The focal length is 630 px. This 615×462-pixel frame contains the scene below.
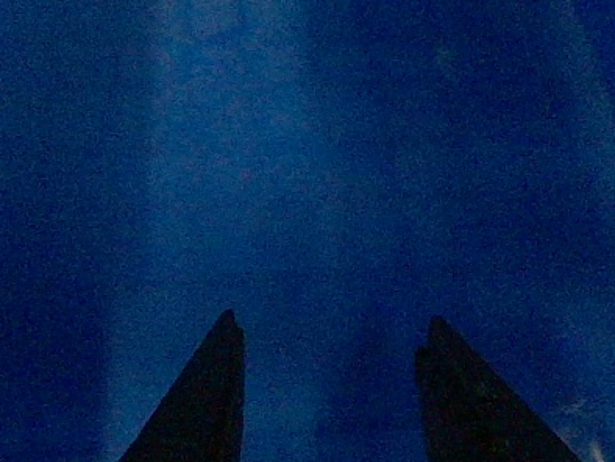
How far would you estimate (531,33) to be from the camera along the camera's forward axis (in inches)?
11.89

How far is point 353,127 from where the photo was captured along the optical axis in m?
0.268

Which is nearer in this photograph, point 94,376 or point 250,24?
point 94,376

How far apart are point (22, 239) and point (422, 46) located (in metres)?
0.195

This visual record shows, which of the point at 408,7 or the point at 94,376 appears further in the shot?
the point at 408,7

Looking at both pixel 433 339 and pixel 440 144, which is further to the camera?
pixel 440 144

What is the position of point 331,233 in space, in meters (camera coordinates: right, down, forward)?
(0.009, 0.001, 0.247)

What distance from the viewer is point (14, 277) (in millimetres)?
228

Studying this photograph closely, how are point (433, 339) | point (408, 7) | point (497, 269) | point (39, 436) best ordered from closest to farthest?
point (433, 339)
point (39, 436)
point (497, 269)
point (408, 7)

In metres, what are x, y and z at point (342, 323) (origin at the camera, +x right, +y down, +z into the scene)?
(0.012, 0.034, 0.232)

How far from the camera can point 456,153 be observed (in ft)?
0.885

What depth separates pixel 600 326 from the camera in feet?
0.809

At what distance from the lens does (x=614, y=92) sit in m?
0.287

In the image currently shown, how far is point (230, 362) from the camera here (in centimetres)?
8.6

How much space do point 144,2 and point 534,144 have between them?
0.624 feet

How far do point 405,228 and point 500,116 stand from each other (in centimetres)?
7.5

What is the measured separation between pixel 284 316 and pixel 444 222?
0.250 feet

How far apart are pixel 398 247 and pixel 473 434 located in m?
0.167

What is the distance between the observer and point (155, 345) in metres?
0.220

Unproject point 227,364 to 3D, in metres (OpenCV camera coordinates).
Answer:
(-0.011, 0.018, 0.085)

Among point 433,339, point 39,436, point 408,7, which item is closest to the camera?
point 433,339

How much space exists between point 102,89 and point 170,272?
92 mm

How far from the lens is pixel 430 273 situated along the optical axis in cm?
24.4
